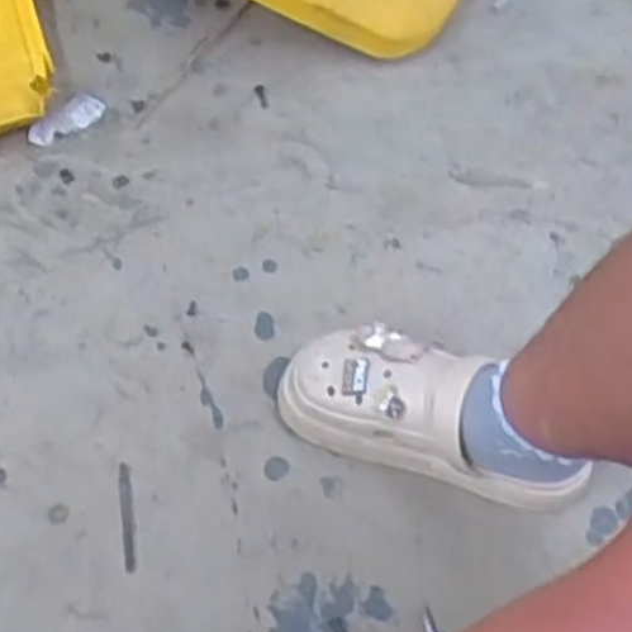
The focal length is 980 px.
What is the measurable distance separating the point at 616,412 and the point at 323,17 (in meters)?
0.646

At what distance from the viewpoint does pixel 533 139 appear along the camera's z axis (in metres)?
1.063

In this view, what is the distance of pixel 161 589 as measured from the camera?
32.16 inches

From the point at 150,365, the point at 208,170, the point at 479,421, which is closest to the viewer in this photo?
the point at 479,421

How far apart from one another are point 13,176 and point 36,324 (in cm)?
18.3

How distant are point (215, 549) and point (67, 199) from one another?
40.4 cm

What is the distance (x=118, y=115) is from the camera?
106.4 centimetres

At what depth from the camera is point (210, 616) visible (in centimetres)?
80.5

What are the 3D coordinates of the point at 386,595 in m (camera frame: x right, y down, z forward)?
(0.057, 0.228, 0.825)

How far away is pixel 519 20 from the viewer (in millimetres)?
1182

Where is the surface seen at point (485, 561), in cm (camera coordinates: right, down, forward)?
(13.9, 20.2, 83.7)

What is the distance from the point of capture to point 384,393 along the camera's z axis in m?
0.825

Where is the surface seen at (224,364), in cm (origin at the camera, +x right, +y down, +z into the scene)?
(-8.6, 4.5, 92.3)

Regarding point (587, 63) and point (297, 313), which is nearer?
point (297, 313)

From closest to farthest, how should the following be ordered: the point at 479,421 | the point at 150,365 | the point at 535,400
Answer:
the point at 535,400
the point at 479,421
the point at 150,365

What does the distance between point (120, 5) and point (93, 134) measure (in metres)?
0.197

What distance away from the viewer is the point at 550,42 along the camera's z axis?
1.159 m

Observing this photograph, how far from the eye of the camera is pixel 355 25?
3.517 ft

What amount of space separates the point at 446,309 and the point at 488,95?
0.281m

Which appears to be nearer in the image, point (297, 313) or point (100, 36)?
point (297, 313)

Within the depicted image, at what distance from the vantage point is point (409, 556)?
83.8 cm

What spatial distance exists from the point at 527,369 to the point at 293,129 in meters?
0.474

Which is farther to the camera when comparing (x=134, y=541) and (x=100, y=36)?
(x=100, y=36)
